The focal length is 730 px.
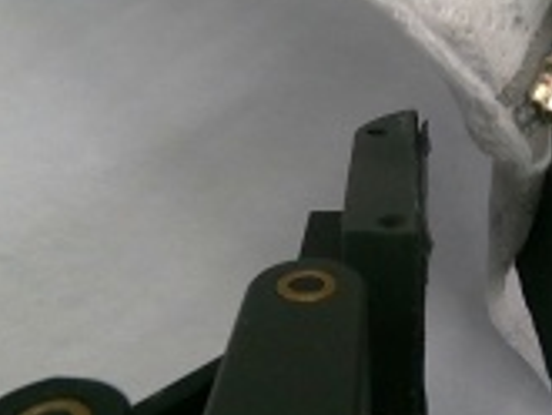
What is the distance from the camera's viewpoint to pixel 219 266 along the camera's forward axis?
0.383 ft

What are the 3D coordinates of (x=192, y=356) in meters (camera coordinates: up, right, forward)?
(-0.022, -0.012, 0.113)

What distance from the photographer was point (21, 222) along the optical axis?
0.114 meters

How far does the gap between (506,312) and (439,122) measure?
0.117 feet

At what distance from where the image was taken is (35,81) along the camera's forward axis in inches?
4.68

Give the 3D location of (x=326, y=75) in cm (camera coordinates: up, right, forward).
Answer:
(2.3, 0.9, 12.6)

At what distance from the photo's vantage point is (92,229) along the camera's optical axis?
0.378 feet

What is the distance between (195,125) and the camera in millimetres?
121

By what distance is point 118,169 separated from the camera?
118 mm

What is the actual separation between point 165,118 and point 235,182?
1.5 centimetres

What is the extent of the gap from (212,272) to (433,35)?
58 millimetres

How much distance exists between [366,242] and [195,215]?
54 mm

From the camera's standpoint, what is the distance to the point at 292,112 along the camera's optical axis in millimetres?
124

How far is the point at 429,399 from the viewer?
11.7 cm

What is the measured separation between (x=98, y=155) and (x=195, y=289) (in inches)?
1.01

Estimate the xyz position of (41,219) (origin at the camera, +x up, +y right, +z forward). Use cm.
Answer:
(-0.1, -3.4, 11.4)

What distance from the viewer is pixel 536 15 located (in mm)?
74
